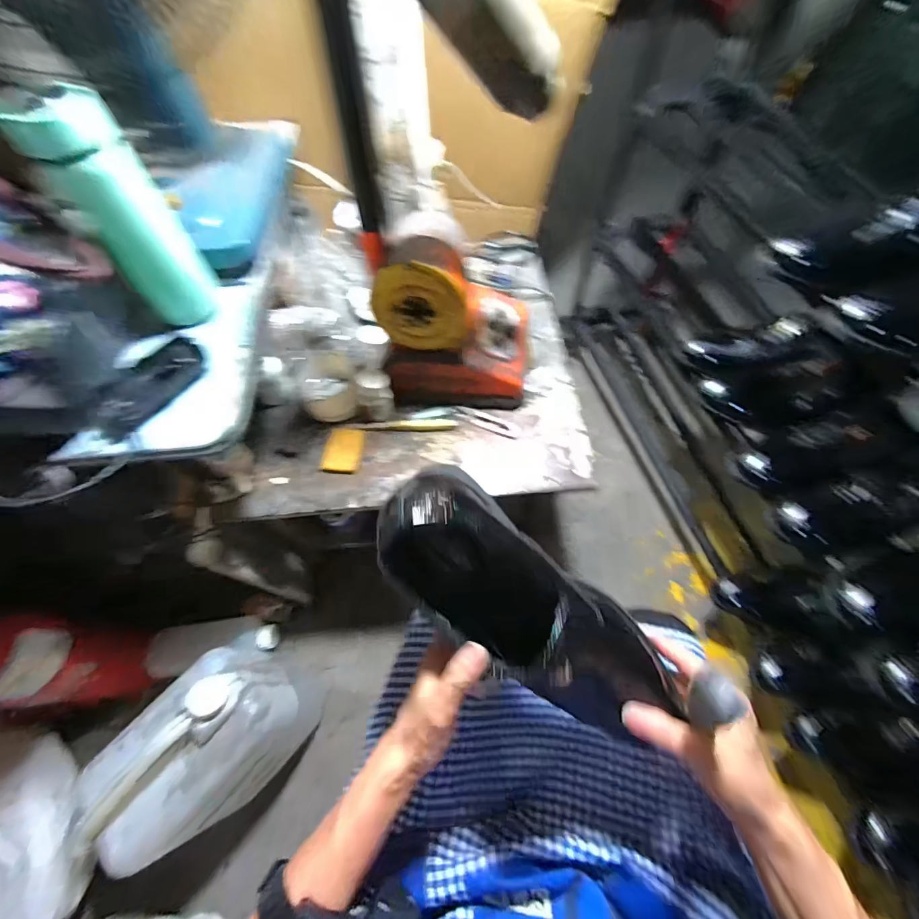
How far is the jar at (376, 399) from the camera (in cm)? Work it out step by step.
Opposite edges: (374, 370), (374, 421)
Real size across the line of sight: about 7.7 cm
Size in pixels = 421 - 370 = 51 px
Focal length: about 400 px
Distance from the camera = focal length * real size / size in pixels = 400 * 7.7 / 51 = 60.4 cm
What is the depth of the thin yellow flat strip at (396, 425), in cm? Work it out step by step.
Opposite edges: (353, 428), (458, 423)
Real size across the line of sight: about 16.4 cm
Size in pixels = sqrt((458 - 353)^2 + (428 - 423)^2) = 105 px
Distance from the camera = focal length * real size / size in pixels = 400 * 16.4 / 105 = 62.5 cm
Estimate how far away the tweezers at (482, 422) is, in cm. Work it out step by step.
Opposite edges: (453, 407), (519, 433)
Real size across the line of sight: about 11.1 cm
Size in pixels = sqrt((519 - 453)^2 + (433 - 407)^2) = 71 px
Distance from the camera = focal length * real size / size in pixels = 400 * 11.1 / 71 = 62.5 cm
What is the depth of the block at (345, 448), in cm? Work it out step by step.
Opposite edges: (342, 427), (342, 474)
Real size across the line of sight: about 7.0 cm
Size in pixels = 474 - 427 = 47 px
Distance from the camera = focal length * real size / size in pixels = 400 * 7.0 / 47 = 59.6 cm
